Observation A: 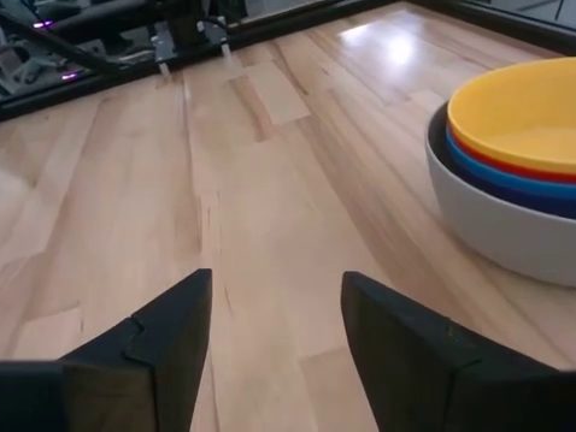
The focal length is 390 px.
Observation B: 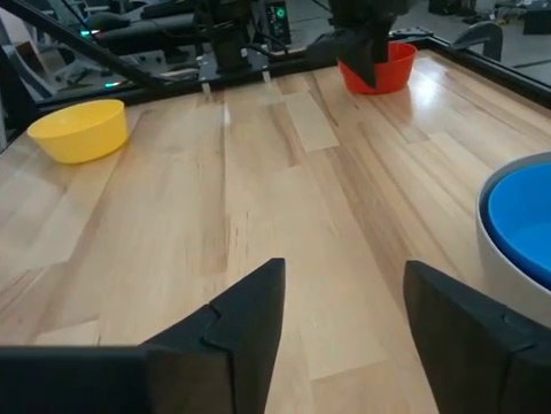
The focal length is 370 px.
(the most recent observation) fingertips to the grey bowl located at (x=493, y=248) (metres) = 0.115
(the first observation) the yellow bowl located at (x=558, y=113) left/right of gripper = right
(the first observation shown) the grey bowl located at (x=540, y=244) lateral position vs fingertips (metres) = 0.126 right
